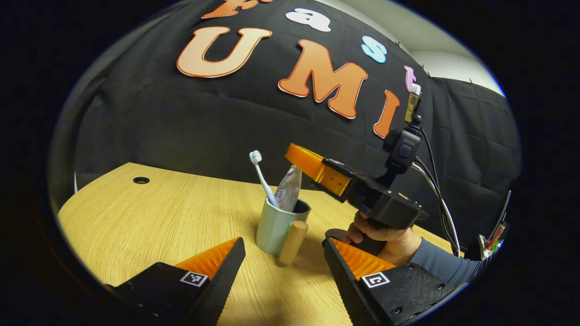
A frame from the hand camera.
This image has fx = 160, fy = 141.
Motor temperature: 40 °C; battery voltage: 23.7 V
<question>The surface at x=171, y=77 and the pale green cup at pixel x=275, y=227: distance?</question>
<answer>627 mm.</answer>
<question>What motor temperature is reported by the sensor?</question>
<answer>The reported motor temperature is 40 °C.</answer>
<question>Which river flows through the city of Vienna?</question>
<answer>The Danube flows through Vienna.</answer>
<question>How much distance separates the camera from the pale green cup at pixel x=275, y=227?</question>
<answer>225 mm.</answer>
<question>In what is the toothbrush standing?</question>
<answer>In the pale green cup.</answer>
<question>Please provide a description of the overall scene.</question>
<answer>A light wooden table stands before a dark curtain decorated with large, colourful letters. A mug holding toiletries rests on the table, while a person's hand holds a black and orange gripper device to its right. The orange-tipped jaws of another gripper are visible at the bottom of the view.</answer>
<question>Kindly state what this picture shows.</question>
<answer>The picture shows a wide-angle view of a mug of toiletries on a wooden table, with a hand-held gripper device beside it and large letters on a dark backdrop.</answer>
